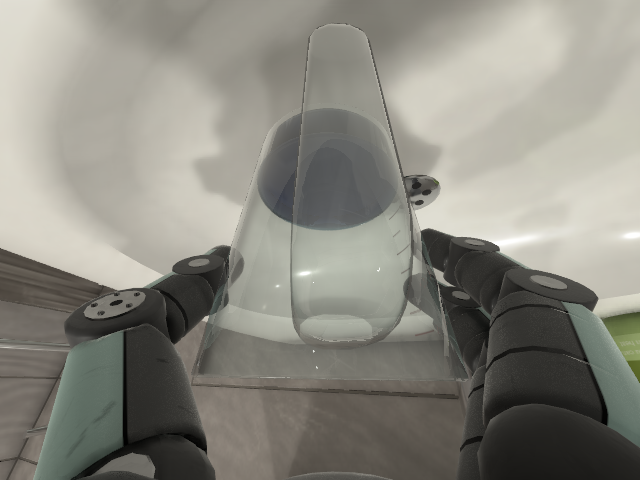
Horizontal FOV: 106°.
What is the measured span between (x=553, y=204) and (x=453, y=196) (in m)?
0.09

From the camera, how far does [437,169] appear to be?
19.0 centimetres

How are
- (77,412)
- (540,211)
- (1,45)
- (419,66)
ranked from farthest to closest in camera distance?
(540,211), (419,66), (1,45), (77,412)

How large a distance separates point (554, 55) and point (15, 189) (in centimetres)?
28.4

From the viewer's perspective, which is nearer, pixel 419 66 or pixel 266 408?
pixel 419 66

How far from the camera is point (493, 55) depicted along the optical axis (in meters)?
0.12

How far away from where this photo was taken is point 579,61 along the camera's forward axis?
123 mm

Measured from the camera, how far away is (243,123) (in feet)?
0.51

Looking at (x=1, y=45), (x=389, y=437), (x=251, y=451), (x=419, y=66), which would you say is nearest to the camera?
(x=1, y=45)

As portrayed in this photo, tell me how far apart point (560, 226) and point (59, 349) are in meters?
0.91

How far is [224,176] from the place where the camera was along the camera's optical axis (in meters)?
0.19

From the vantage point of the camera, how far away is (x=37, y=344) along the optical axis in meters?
0.52

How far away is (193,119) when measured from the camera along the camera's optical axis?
14.8 centimetres

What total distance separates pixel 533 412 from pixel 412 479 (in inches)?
17.06

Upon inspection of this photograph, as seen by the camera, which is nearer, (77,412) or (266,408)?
(77,412)

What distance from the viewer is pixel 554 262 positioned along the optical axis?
0.739 feet

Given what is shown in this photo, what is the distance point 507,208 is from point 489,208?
0.01m

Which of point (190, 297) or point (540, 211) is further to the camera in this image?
point (540, 211)

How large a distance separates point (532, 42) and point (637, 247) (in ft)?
0.65

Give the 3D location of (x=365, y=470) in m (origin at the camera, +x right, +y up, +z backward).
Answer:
(0.068, -0.346, -0.359)

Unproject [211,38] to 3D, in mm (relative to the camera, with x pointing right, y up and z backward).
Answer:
(-46, 85, -101)

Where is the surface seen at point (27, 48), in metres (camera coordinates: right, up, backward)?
(-0.087, 0.057, -0.071)

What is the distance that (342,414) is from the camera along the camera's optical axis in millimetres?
405
